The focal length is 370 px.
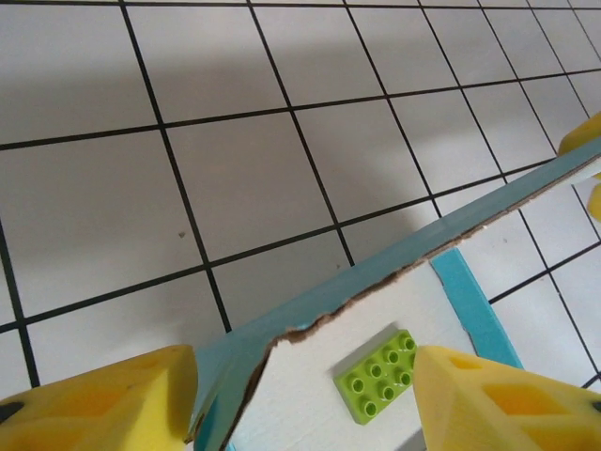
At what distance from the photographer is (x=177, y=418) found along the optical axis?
8.1cm

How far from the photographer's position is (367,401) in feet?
0.76

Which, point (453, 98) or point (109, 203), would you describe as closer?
point (109, 203)

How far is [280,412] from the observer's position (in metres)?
0.22

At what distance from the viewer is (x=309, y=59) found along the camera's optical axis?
0.31 metres

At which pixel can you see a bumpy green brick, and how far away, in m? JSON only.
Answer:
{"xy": [380, 376], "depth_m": 0.239}

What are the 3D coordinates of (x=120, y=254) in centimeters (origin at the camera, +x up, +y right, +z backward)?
(-1.6, -10.5, -21.7)

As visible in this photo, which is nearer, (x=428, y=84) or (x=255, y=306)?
(x=255, y=306)

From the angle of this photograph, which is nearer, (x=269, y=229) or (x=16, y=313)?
(x=16, y=313)

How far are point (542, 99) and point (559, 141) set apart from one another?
0.06 m

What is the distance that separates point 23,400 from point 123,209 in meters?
0.18

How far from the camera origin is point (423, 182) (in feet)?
1.06

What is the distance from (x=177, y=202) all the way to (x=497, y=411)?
0.21 m

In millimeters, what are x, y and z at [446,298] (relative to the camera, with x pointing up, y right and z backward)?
(-56, 118, -295)

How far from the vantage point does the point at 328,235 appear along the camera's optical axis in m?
0.27

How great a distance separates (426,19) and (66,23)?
0.34 meters

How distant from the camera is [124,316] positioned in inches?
8.22

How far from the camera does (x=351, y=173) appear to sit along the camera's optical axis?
29.6cm
